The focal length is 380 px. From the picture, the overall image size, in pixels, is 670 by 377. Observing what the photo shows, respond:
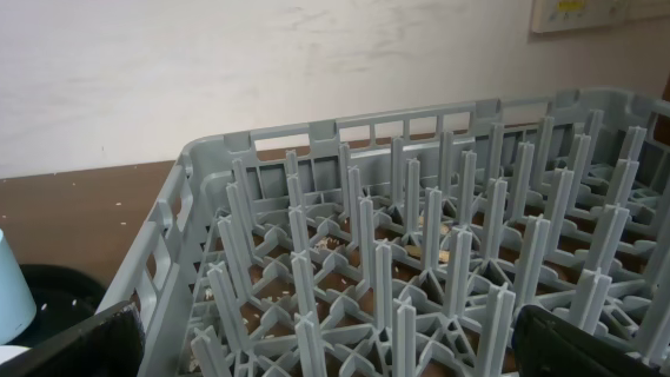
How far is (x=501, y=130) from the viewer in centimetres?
44.3

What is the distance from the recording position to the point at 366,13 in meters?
0.541

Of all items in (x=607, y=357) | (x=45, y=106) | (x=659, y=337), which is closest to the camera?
(x=607, y=357)

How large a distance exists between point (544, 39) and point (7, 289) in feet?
2.338

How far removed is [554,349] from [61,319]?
391 mm

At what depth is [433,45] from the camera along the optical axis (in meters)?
0.569

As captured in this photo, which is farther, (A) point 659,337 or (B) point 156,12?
(B) point 156,12

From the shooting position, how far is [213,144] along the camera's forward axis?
0.418m

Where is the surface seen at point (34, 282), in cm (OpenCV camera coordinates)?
(-30.5, 9.5, 37.6)

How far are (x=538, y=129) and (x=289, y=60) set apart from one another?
349 millimetres

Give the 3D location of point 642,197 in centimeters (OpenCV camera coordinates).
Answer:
(31.5, 0.9, 39.9)

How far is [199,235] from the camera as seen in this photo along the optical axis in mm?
379

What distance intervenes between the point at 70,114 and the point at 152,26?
0.204 m

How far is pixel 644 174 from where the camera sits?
41.7cm

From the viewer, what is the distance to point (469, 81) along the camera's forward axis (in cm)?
59.9

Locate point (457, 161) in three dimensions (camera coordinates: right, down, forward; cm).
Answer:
(14.7, -3.2, 46.6)

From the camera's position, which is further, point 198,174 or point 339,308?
point 198,174

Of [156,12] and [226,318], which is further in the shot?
[156,12]

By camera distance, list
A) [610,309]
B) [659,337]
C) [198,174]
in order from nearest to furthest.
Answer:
[659,337]
[610,309]
[198,174]

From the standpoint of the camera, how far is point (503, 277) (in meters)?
0.313

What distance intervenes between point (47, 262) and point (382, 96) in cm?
49.3

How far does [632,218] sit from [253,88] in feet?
1.642

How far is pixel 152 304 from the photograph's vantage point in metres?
0.249
